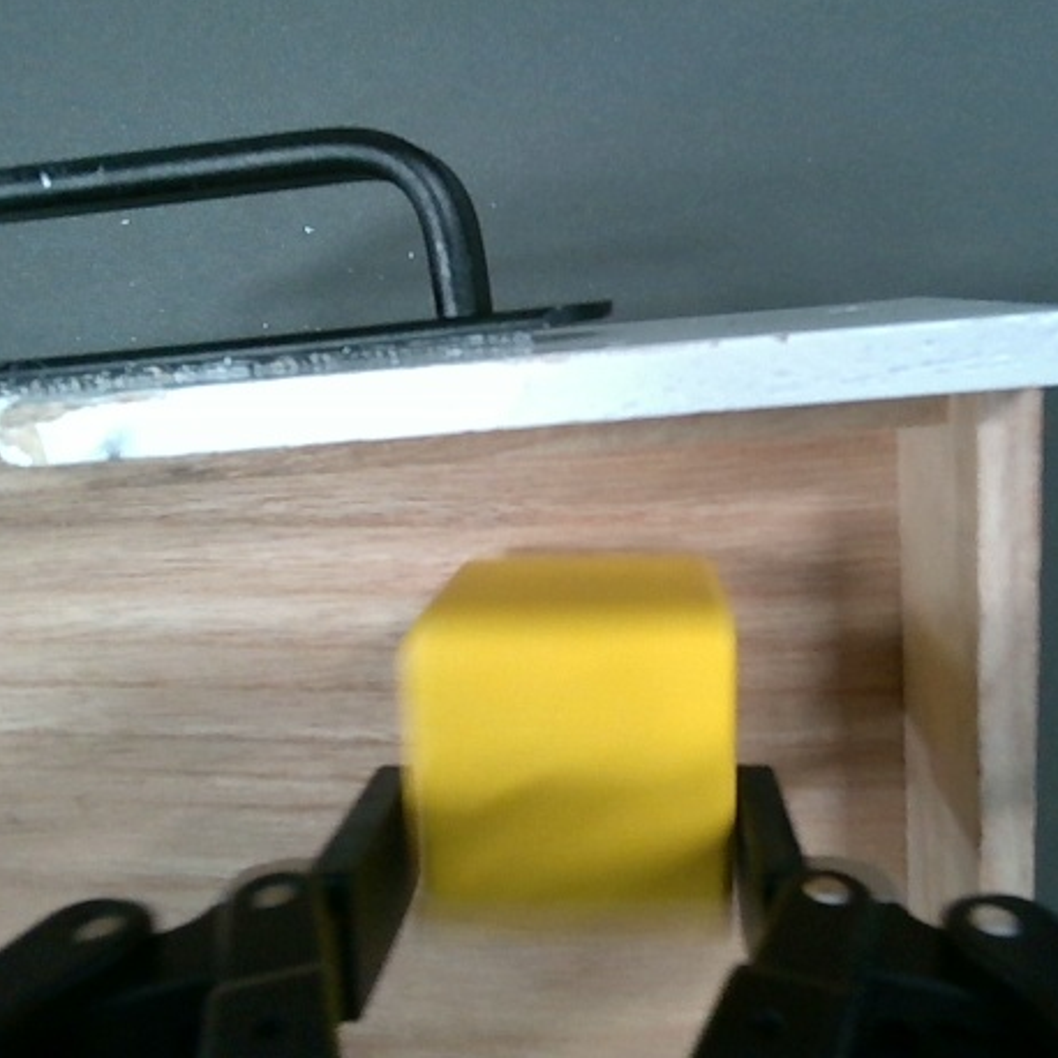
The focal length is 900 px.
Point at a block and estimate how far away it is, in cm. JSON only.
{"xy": [569, 682], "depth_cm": 13.4}
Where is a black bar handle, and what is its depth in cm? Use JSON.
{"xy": [308, 158], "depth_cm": 13.7}
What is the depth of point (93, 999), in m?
0.098
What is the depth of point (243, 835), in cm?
20.4
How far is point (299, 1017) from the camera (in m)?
0.085
